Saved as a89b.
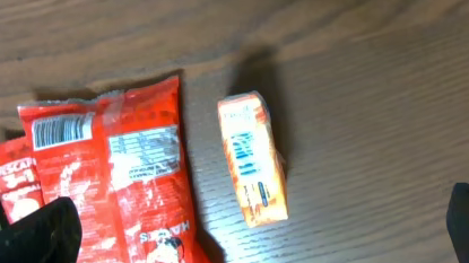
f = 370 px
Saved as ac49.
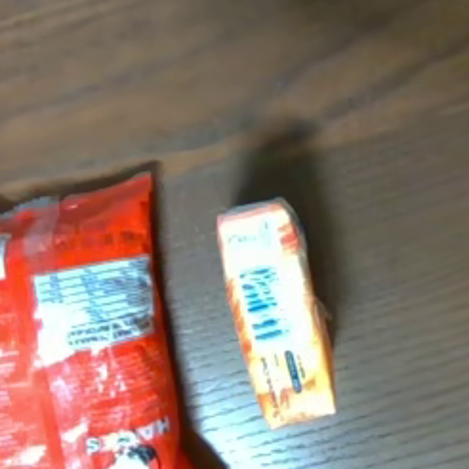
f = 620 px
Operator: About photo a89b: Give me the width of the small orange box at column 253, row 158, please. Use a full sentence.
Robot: The estimated width of the small orange box at column 253, row 158 is 0.029 m.
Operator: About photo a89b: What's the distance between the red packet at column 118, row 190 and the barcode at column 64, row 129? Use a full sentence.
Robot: Measured point to point, the red packet at column 118, row 190 and the barcode at column 64, row 129 are 0.054 m apart.
